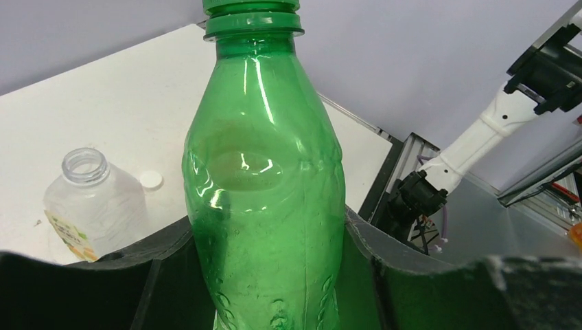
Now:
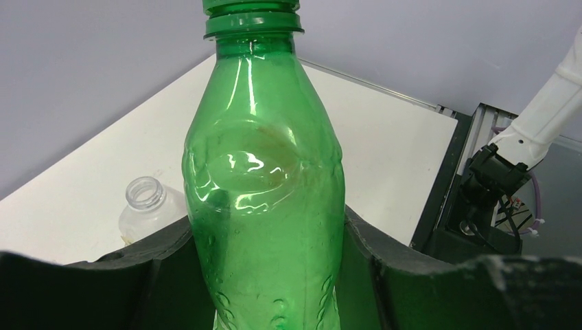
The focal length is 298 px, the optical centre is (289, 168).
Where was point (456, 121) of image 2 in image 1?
[390, 144]
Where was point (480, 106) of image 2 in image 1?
[411, 135]
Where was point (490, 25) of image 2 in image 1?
[430, 67]
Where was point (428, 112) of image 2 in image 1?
[369, 132]
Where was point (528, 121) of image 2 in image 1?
[453, 154]
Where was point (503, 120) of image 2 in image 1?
[427, 151]
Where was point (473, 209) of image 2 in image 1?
[396, 224]
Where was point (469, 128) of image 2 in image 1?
[400, 153]
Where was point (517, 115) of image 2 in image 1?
[439, 148]
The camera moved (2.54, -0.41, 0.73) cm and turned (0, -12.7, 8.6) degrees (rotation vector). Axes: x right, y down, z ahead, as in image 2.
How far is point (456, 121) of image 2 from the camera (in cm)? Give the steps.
In image 1: (390, 144)
Lens distortion: small
Corrected for the turn = (390, 144) rotated by (0, 12.7, -8.6) degrees = (465, 120)
Disparity in x = 465 - 456 = 9 px, too small to triangulate
Depth ≈ 72.3 cm
